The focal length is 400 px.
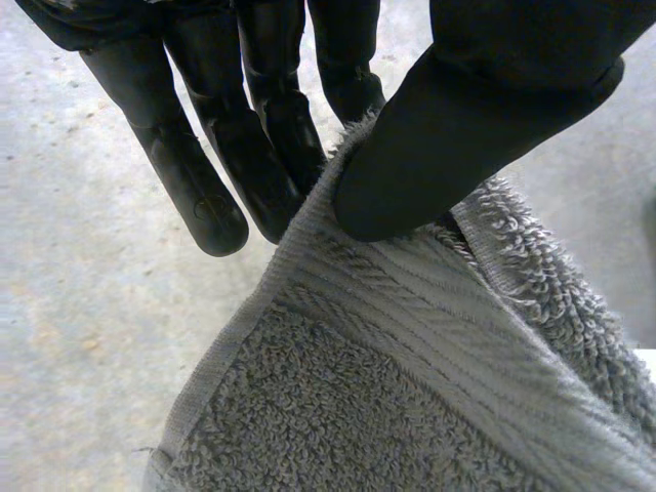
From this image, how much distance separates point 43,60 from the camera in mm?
697

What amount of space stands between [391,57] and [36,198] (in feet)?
2.673

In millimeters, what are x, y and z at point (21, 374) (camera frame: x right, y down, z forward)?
(-461, 188, 597)

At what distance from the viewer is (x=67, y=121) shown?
69.2cm

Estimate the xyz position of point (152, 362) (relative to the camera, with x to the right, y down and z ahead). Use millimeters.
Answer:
(-291, 186, 660)

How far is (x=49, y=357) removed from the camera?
613 mm

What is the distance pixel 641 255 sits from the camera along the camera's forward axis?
1.165 m

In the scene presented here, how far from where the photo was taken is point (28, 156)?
66.0 cm

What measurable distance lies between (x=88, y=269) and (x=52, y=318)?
0.091m

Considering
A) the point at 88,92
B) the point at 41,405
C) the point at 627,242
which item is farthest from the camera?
the point at 627,242

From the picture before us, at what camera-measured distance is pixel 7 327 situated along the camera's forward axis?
23.77 inches

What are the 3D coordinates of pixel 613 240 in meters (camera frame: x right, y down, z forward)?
(0.811, -0.026, 1.137)

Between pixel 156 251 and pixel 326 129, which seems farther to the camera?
pixel 326 129

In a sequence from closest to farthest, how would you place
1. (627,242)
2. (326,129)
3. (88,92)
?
(88,92) → (326,129) → (627,242)

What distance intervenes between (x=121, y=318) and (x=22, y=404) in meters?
0.175

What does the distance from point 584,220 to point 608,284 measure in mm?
186

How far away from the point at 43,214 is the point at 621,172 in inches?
58.08

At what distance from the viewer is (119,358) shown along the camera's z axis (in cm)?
64.5

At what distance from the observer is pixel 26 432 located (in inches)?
23.02

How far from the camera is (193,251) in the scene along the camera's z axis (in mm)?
722

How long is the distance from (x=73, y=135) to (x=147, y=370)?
1.387ft

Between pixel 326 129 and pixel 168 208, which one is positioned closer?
pixel 168 208
